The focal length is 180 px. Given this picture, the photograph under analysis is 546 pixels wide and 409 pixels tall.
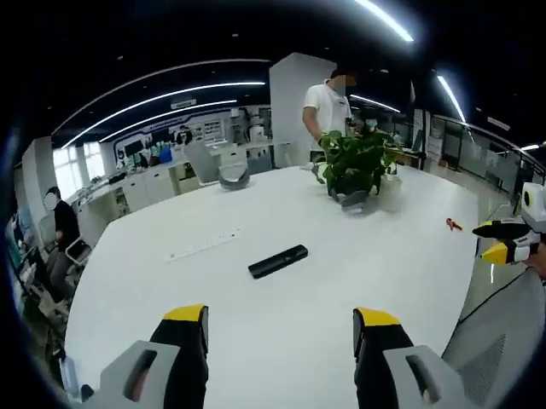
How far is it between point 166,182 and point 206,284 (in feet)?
7.379

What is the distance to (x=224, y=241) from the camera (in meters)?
0.508

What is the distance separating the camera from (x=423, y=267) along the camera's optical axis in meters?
0.343

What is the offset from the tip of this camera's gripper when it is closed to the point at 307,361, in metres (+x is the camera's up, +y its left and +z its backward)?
(-0.172, -0.041, -0.088)

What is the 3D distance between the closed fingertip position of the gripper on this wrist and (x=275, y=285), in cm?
25.3

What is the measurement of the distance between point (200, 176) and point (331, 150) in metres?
1.054

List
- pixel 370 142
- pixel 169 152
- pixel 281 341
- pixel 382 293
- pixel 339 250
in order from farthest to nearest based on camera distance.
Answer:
pixel 169 152 → pixel 370 142 → pixel 339 250 → pixel 382 293 → pixel 281 341

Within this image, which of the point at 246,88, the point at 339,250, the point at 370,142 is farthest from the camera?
the point at 246,88

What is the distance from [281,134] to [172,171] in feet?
6.146

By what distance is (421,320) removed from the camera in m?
0.226

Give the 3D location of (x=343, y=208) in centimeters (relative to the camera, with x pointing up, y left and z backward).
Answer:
(3.7, -22.0, -62.8)

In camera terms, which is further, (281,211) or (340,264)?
(281,211)

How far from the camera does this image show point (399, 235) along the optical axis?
466 millimetres

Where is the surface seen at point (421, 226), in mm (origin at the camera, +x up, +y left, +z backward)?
(-27, -482, -494)

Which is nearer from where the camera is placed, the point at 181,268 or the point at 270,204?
the point at 181,268

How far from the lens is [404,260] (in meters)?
0.377

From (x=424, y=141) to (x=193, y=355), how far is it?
197.7 centimetres

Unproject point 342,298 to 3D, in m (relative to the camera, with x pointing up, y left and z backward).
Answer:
(-0.157, -0.117, -0.315)

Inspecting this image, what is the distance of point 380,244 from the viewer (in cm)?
44.5

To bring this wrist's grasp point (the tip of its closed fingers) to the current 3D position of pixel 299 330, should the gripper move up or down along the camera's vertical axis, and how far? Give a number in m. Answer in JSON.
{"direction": "down", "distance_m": 0.141}

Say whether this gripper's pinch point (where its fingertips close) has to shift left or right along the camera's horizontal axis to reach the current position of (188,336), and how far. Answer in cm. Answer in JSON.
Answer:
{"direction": "left", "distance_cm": 4.3}

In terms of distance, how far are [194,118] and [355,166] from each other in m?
5.045

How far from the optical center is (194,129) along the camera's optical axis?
4.118 meters

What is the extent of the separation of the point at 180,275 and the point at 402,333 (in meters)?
0.464

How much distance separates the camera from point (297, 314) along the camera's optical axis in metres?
0.296

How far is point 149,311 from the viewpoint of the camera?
282mm

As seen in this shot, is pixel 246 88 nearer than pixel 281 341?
No
